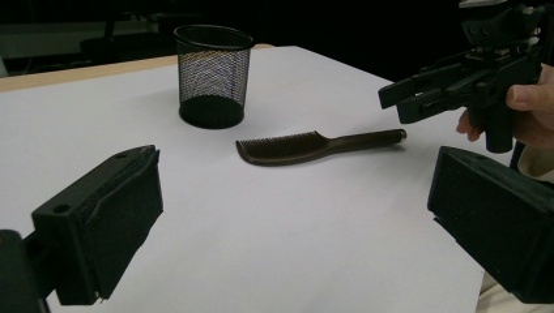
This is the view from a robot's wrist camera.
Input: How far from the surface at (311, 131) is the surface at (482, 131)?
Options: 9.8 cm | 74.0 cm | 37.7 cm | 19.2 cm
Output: 19.2 cm
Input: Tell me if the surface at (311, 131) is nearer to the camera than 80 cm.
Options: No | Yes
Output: Yes
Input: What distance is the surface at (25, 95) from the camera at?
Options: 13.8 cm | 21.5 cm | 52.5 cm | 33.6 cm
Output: 33.6 cm
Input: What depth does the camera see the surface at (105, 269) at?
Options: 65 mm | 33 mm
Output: 65 mm
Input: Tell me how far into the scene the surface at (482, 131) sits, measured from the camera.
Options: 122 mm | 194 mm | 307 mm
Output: 307 mm
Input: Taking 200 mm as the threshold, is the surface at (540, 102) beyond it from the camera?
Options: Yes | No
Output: Yes
